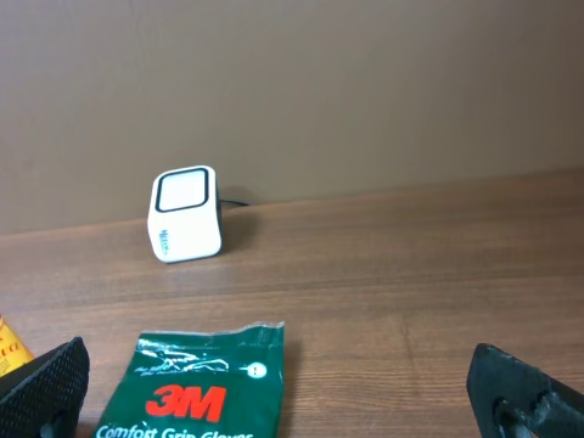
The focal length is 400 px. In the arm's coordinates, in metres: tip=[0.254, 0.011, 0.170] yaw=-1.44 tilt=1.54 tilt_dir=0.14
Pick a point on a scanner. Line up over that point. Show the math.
Scanner: pixel (185, 213)
Where the gripper would land: below the image
Error right in the image ≈ -0.140 m
Error up in the image ≈ 0.383 m
Image right, in the arm's axes = (cos(yaw), sin(yaw)) = (cos(-1.44), sin(-1.44)) = (0.130, -0.991)
Image up, in the arm's axes = (-sin(yaw), cos(yaw)) = (0.991, 0.130)
Move = error right × image right + error up × image up = -0.140 × (0.130, -0.991) + 0.383 × (0.991, 0.130) = (0.361, 0.189) m
Goal = tip + move = (0.254, 0.011) + (0.361, 0.189) = (0.615, 0.200) m
Length of the move = √(0.361² + 0.189²) = 0.407 m
Already lined up (within 0.02 m)? 0.407 ≥ 0.02, so no
